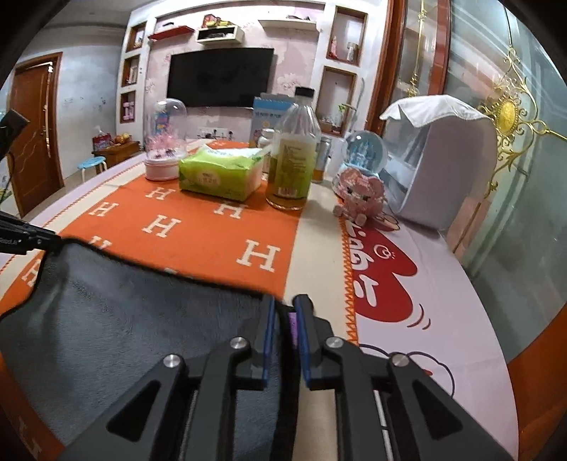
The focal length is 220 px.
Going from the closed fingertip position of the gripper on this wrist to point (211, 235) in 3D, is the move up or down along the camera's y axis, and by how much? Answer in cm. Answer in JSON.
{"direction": "up", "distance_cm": 4.7}

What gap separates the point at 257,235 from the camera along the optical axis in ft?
0.95

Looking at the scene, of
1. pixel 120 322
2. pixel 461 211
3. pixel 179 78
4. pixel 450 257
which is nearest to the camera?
pixel 120 322

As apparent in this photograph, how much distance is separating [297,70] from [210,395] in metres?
2.16

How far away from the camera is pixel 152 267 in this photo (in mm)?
208

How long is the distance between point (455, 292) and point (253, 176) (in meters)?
0.39

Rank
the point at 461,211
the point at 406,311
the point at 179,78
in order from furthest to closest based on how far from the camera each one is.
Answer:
the point at 179,78 → the point at 461,211 → the point at 406,311

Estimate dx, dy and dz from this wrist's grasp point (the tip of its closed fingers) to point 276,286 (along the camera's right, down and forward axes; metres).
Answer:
(-0.009, 0.007, 0.093)

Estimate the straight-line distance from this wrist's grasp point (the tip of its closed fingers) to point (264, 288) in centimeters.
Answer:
9.1

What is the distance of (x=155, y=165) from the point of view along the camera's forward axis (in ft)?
1.21

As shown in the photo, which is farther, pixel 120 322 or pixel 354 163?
pixel 354 163

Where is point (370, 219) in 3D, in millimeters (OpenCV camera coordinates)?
(166, -48, 393)

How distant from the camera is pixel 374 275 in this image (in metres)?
0.26

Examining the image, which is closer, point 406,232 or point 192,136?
point 406,232

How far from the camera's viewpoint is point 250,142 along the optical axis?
52.8 centimetres

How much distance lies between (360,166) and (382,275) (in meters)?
0.25

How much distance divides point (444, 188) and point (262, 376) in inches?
18.20

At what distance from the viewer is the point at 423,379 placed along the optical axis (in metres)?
0.05

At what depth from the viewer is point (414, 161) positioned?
34.7 centimetres

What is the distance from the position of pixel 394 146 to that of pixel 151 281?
1.812 ft

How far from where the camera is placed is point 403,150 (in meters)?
0.40

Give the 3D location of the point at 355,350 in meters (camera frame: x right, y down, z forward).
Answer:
(0.025, 0.037, 0.067)

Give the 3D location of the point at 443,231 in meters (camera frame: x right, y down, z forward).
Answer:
(0.384, -0.030, 0.419)

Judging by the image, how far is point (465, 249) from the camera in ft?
1.26

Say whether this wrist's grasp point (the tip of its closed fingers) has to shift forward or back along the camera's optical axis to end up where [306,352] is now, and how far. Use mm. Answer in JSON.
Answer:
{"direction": "back", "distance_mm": 59}

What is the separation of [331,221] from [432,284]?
0.19 meters

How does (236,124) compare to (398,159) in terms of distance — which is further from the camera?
(236,124)
